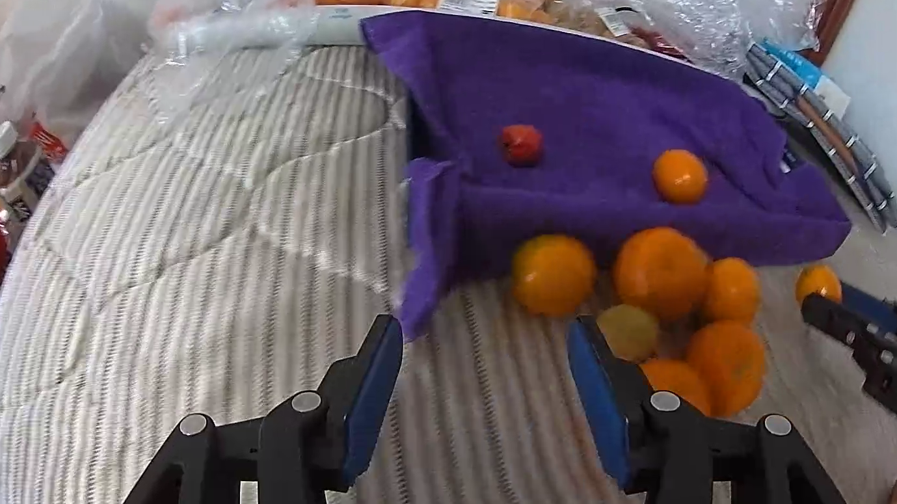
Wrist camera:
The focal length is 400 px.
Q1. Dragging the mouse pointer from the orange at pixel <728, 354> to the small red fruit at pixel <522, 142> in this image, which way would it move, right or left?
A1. left

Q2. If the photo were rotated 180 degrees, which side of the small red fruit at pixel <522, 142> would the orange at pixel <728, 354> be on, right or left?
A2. left

